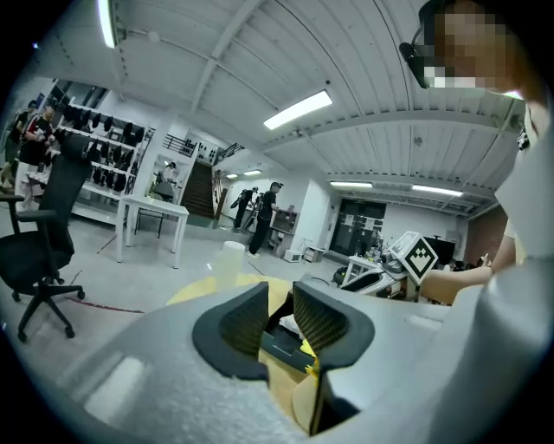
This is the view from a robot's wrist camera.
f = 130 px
<question>For this image, determine the depth of the surface at (296, 192).</question>
<answer>Maybe 3.96 m.</answer>
<question>The surface at (320, 143) is how far from the camera?</question>
<answer>2.76 m.</answer>
<question>Based on this photo, what's the distance between the surface at (299, 273) and the surface at (320, 143)?</question>
<answer>Somewhere around 3.02 m.</answer>
<question>What's the difference between how far the surface at (352, 233) is and how far the surface at (355, 135) is from the camera?</question>
<answer>2.51 m, approximately.</answer>
